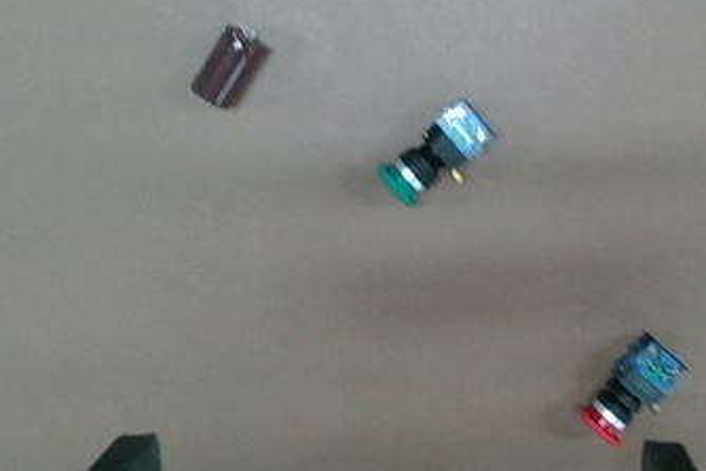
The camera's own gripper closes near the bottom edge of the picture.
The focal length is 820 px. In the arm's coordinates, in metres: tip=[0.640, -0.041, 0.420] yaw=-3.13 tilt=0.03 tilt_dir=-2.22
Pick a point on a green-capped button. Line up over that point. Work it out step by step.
Green-capped button: at (436, 153)
Where the gripper would land: (431, 190)
Error right in the image ~ 0.004 m
Error up in the image ~ 0.028 m
Image right, in the arm's axes = (cos(yaw), sin(yaw)) = (cos(-3.13), sin(-3.13)) = (-1.000, -0.012)
Image up, in the arm's axes = (-sin(yaw), cos(yaw)) = (0.012, -1.000)
Move = error right * image right + error up * image up = 0.004 * (-1.000, -0.012) + 0.028 * (0.012, -1.000) = (-0.004, -0.028) m
Goal = tip + move = (0.640, -0.041) + (-0.004, -0.028) = (0.636, -0.069) m
Distance to move = sqrt((-0.004)**2 + (-0.028)**2) = 0.028 m
Lined up before the move (within 0.02 m)? 0.028 >= 0.02, so no
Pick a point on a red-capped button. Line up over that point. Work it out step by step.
Red-capped button: at (633, 389)
Where the gripper would land: (431, 190)
Error right in the image ~ 0.141 m
Error up in the image ~ -0.142 m
Image right, in the arm's axes = (cos(yaw), sin(yaw)) = (cos(-3.13), sin(-3.13)) = (-1.000, -0.012)
Image up, in the arm's axes = (-sin(yaw), cos(yaw)) = (0.012, -1.000)
Move = error right * image right + error up * image up = 0.141 * (-1.000, -0.012) + (-0.142) * (0.012, -1.000) = (-0.143, 0.140) m
Goal = tip + move = (0.640, -0.041) + (-0.143, 0.140) = (0.497, 0.099) m
Distance to move = sqrt((-0.143)**2 + 0.140**2) = 0.200 m
Lined up before the move (within 0.02 m)? 0.200 >= 0.02, so no
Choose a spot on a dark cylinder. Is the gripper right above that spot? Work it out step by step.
Dark cylinder: at (227, 64)
Where the gripper would land: (431, 190)
Error right in the image ~ -0.134 m
Error up in the image ~ 0.090 m
Image right, in the arm's axes = (cos(yaw), sin(yaw)) = (cos(-3.13), sin(-3.13)) = (-1.000, -0.012)
Image up, in the arm's axes = (-sin(yaw), cos(yaw)) = (0.012, -1.000)
Move = error right * image right + error up * image up = -0.134 * (-1.000, -0.012) + 0.090 * (0.012, -1.000) = (0.135, -0.088) m
Goal = tip + move = (0.640, -0.041) + (0.135, -0.088) = (0.775, -0.129) m
Distance to move = sqrt(0.135**2 + (-0.088)**2) = 0.161 m
Lined up (within 0.02 m)? 0.161 >= 0.02, so no
